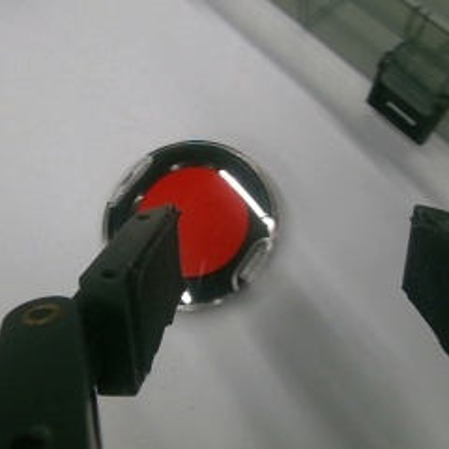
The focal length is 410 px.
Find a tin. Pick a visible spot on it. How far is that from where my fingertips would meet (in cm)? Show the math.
Where the fingertips would meet: at (293, 248), depth ≈ 11.2 cm
Tin: at (195, 219), depth ≈ 14.1 cm
Forward = object depth - fingertip depth = 14.1 - 11.2 = 2.9 cm
Right of the fingertips ≈ -3.2 cm
Down from the fingertips ≈ -0.8 cm
Straight-line distance = √(forward² + right² + down²) = √(2.9² + (-3.2)² + (-0.8)²) = 4.4 cm
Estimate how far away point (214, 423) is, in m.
0.13
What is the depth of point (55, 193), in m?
0.16
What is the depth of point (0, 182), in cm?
16.0
